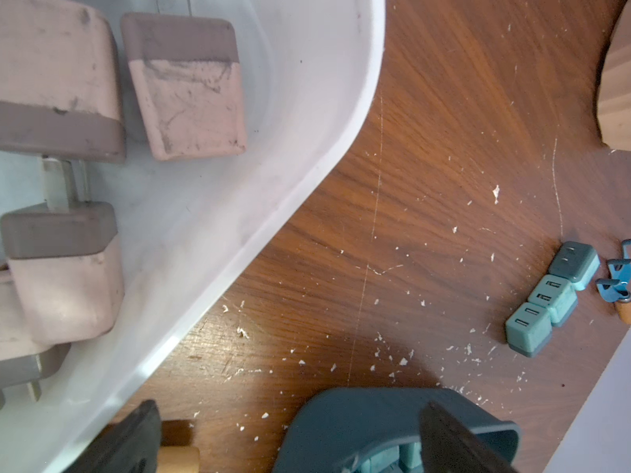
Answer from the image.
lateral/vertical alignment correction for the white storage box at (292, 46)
0.3 cm right, 11.1 cm up.

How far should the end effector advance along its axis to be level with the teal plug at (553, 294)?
18.3 cm.

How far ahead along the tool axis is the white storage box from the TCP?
8.7 cm.

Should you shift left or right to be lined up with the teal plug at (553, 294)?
Right.

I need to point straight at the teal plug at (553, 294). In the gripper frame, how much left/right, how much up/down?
30.2 cm right, 9.0 cm down.

